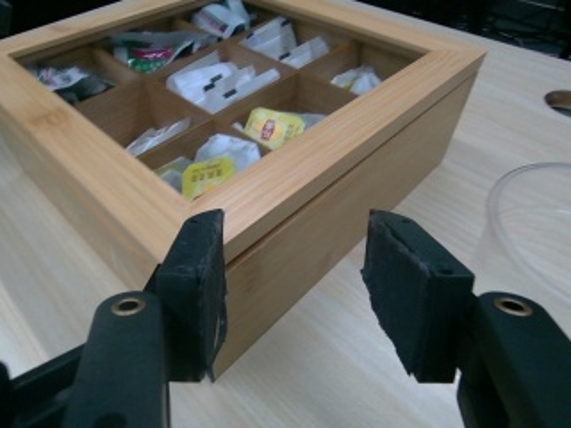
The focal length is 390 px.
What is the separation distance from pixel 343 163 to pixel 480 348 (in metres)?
0.11

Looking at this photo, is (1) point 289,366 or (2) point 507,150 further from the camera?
(2) point 507,150

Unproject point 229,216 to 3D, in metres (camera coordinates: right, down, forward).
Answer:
(-0.020, 0.001, 0.138)

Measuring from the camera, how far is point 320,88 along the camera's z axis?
23.5cm

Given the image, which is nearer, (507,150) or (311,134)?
(311,134)

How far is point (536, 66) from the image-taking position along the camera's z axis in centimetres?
41.1

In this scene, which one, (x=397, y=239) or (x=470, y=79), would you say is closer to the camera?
(x=397, y=239)

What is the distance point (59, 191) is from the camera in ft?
0.72

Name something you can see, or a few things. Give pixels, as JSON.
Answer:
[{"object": "clear plastic cup", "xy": [570, 232]}]

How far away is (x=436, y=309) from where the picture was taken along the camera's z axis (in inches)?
2.78

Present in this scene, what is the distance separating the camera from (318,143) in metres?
0.17

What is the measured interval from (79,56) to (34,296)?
0.17 metres

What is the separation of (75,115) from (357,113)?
0.13 meters

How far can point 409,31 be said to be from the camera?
267 mm

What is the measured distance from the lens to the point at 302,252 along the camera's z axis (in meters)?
0.18

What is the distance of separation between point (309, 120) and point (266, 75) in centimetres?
4.3

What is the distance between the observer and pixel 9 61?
0.22 meters

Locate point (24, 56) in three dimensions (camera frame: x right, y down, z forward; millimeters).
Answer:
(-166, -101, 235)
